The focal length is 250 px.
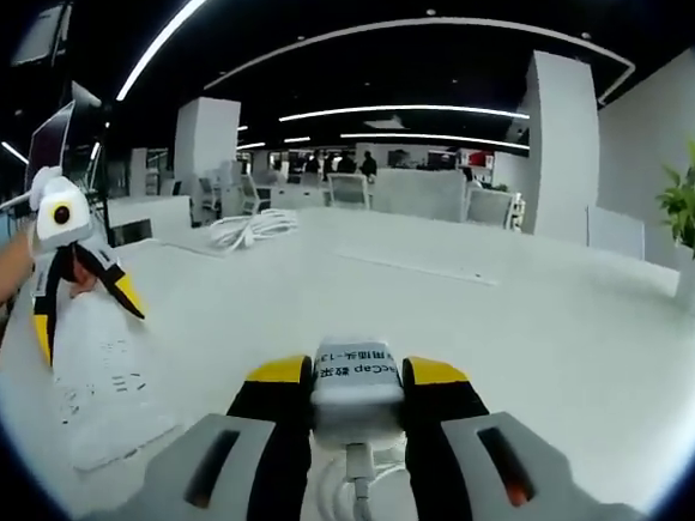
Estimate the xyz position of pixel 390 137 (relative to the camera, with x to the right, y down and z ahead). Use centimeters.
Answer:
(81.4, -239.9, 447.4)

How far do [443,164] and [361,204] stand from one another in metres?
2.73

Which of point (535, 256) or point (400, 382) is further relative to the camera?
point (535, 256)

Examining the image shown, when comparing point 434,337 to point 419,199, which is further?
point 419,199

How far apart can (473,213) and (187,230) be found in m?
2.10

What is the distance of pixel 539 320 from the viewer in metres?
0.23

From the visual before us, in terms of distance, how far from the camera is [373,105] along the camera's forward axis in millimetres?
4022

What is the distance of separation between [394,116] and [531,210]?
3.31 meters

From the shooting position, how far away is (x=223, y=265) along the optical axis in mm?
375

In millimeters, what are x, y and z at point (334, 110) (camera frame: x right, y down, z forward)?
(-267, -2873, 4272)

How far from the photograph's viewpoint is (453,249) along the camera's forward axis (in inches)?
20.01

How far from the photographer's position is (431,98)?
3620 millimetres

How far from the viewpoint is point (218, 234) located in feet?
1.50

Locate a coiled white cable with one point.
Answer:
(255,223)

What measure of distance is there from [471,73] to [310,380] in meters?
4.07

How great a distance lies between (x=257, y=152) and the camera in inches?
196.01

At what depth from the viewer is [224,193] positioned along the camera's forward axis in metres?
3.43

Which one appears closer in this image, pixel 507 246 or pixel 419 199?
pixel 507 246

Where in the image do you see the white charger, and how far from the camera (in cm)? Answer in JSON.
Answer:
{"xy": [357, 385], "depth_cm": 8.5}

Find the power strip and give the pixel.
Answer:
(106,379)
